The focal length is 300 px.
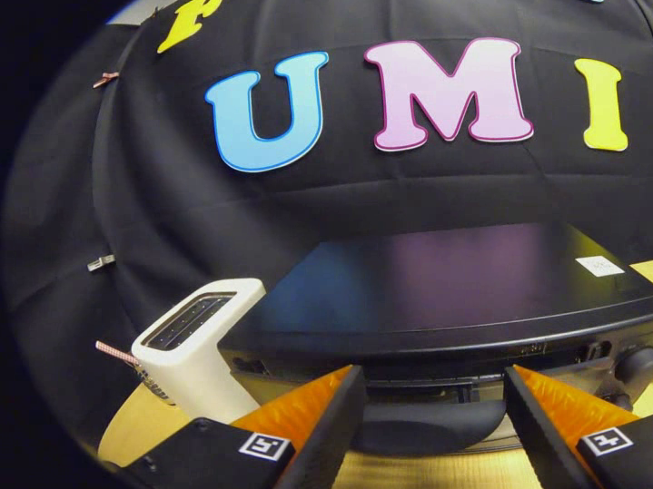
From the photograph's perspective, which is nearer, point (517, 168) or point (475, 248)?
point (475, 248)

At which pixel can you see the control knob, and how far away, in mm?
[640, 364], 87 mm

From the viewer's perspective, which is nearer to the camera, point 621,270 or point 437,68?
point 621,270

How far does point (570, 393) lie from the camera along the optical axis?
7.5 cm

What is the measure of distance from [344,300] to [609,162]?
774mm

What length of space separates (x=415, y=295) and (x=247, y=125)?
642mm

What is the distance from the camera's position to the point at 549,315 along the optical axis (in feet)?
0.421

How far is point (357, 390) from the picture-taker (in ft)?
0.419

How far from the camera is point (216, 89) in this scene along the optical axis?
0.646m

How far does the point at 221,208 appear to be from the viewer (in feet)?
2.363

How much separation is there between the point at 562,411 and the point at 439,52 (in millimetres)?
737

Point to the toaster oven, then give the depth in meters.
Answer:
(449, 298), 0.180 meters

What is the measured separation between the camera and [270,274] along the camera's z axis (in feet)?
2.457

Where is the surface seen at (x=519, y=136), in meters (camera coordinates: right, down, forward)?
(0.402, -0.289, 0.518)

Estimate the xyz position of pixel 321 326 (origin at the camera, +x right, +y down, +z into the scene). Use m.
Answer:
(-0.005, 0.060, 0.187)

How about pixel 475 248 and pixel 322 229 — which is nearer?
pixel 475 248

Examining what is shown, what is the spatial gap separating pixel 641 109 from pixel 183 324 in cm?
113.0

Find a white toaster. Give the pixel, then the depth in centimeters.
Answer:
[199, 352], 26.2 centimeters

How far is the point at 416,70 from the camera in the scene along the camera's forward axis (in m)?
0.531

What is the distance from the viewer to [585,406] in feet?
0.201
